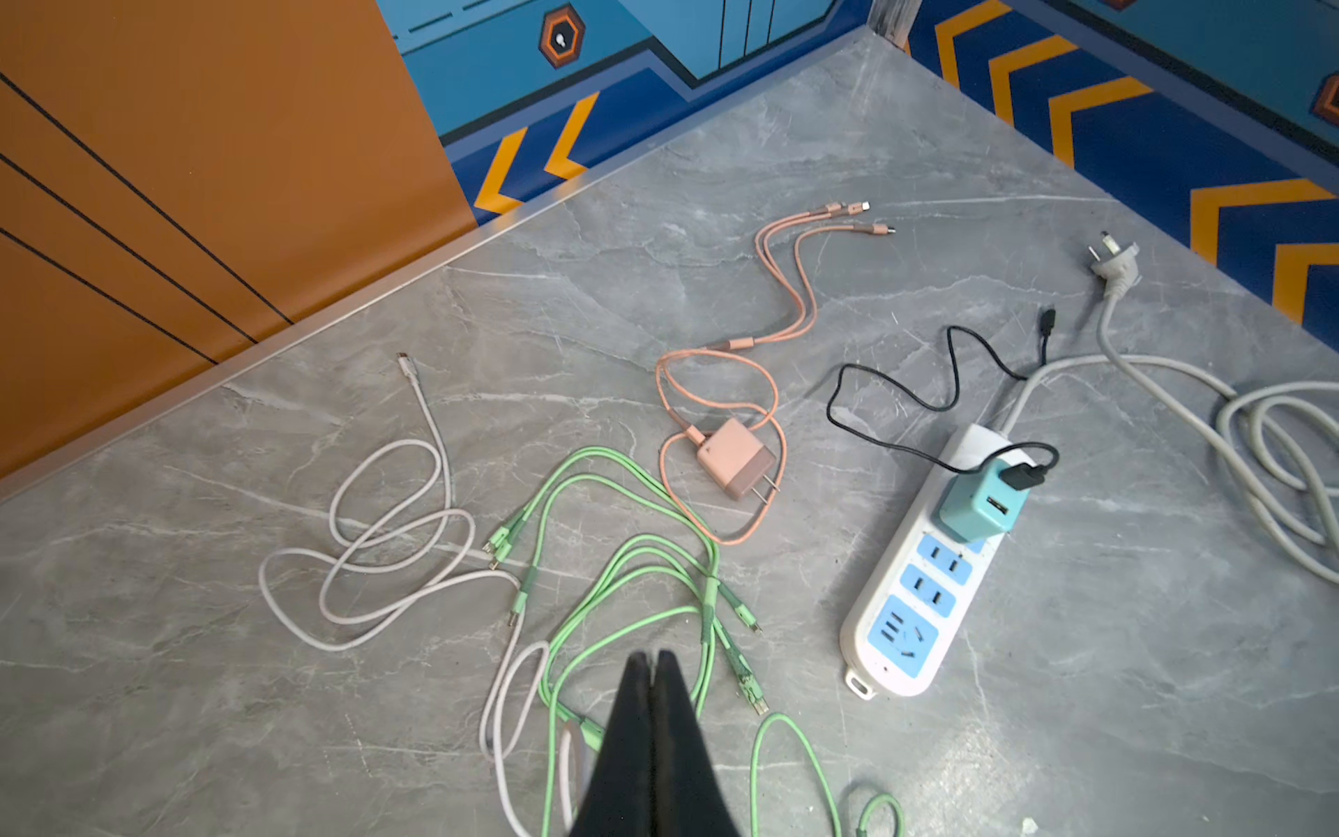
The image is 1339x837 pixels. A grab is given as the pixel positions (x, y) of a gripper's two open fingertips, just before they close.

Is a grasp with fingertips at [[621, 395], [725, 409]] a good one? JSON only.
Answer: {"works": false, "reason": "slips"}

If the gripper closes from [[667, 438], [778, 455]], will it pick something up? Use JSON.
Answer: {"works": true}

